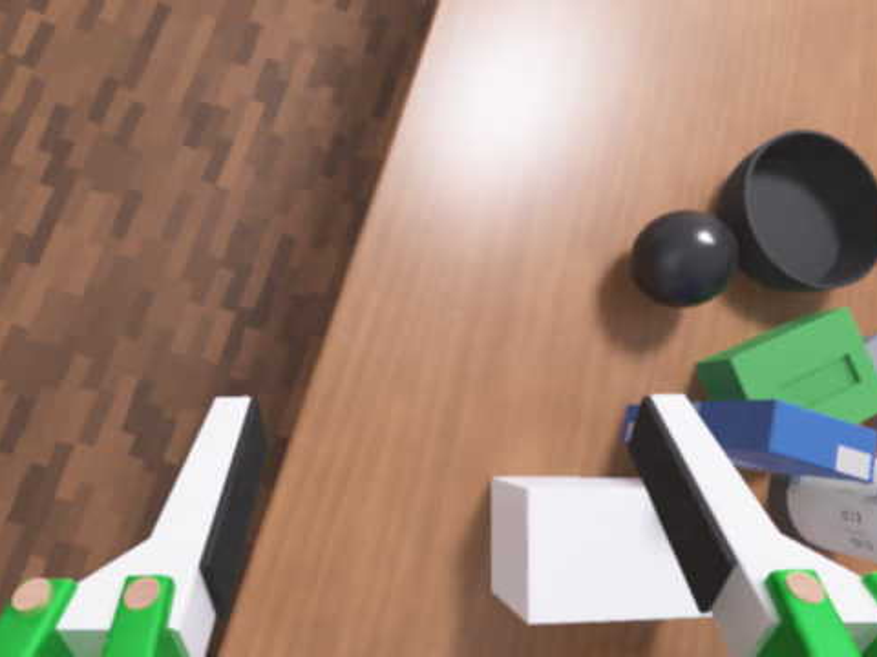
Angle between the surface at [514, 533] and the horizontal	90°
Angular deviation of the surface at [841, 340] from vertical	90°
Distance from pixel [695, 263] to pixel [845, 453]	113mm
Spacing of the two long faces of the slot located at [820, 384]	18mm
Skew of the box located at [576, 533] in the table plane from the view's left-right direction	1°
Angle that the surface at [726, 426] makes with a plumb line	0°
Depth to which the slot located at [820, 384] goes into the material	4mm
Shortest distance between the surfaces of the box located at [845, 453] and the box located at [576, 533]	13mm
